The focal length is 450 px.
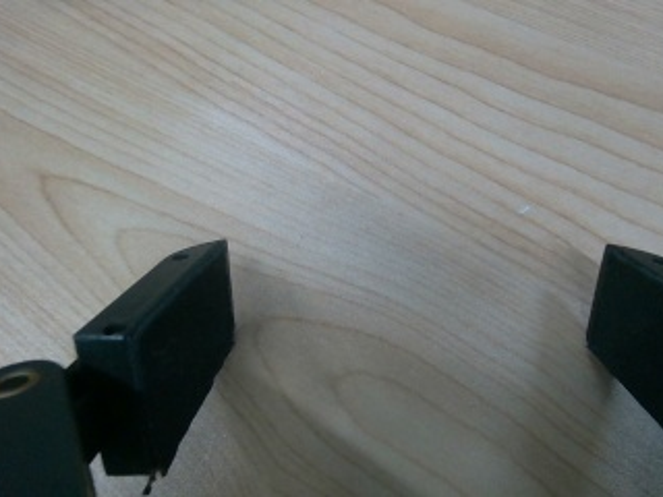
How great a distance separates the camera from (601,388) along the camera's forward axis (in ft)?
0.30

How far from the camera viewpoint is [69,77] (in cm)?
14.8

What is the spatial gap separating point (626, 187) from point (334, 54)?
0.313 feet

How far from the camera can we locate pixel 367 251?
112 millimetres

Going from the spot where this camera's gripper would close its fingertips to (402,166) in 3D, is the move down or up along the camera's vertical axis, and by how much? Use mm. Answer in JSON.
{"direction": "up", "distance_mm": 29}

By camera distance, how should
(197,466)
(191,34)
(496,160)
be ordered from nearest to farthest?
(197,466), (496,160), (191,34)

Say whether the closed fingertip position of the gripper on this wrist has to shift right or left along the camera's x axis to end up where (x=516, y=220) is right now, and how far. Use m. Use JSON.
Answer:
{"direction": "right", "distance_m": 0.030}

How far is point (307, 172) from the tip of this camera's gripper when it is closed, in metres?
0.04

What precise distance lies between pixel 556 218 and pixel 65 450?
110mm

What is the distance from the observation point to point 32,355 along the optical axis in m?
0.11

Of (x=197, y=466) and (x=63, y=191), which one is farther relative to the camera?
(x=63, y=191)

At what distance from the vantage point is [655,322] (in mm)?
69

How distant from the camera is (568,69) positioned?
136mm

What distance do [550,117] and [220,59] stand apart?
0.10m

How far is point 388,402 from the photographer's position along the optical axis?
0.314 feet

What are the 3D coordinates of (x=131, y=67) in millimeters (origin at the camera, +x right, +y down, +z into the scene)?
(-64, -58, 149)

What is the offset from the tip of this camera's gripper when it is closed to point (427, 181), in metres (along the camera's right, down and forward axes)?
(0.009, -0.025, 0.008)

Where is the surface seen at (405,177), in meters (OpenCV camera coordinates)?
(0.020, -0.019, 0.121)

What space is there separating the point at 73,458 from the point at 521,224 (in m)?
0.10

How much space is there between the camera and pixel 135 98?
0.466 feet

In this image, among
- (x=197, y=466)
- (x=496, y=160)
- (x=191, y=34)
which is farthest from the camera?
(x=191, y=34)

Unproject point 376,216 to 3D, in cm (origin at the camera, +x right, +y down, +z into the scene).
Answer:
(1.2, -0.8, 11.6)

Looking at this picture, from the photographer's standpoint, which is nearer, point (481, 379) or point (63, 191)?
point (481, 379)

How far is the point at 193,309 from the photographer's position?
0.08 m

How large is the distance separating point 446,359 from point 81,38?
0.512ft

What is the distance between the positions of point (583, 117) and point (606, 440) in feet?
0.29

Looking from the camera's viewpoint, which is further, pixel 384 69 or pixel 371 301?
pixel 384 69
